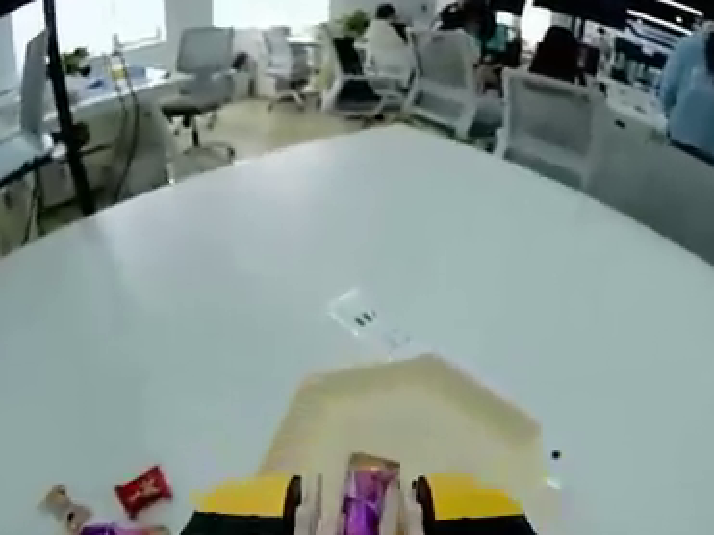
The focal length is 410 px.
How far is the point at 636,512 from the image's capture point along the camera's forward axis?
23.0 centimetres

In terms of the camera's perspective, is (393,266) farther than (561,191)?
No

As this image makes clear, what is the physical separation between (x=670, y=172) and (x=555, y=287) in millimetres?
522

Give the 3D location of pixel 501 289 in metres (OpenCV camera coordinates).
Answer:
(0.173, 0.026, 0.468)

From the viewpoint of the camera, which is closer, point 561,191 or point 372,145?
point 561,191

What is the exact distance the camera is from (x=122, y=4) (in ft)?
10.689

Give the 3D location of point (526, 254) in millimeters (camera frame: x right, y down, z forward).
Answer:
(236, -19, 534)

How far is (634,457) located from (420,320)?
259 millimetres

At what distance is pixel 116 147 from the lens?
6.931 ft

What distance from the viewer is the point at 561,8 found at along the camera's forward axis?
1.915 metres

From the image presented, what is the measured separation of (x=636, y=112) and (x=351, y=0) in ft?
14.816

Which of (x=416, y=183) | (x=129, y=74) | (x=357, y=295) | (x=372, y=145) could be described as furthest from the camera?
(x=129, y=74)

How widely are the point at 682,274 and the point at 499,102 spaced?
1.721 meters

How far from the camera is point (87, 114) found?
1.554m

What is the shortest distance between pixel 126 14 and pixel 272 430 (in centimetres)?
494.5

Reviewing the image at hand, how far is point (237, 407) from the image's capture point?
0.320m

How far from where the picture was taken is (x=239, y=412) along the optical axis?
0.315 meters

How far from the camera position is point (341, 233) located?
0.553 m

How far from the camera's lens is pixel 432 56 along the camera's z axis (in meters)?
1.949

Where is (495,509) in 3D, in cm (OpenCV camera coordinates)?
(3.3, 5.8, 8.1)

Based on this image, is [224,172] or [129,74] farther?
[129,74]

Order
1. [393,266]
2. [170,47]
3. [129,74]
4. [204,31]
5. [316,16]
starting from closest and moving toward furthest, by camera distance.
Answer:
[393,266] → [129,74] → [204,31] → [170,47] → [316,16]

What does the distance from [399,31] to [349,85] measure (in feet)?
3.650
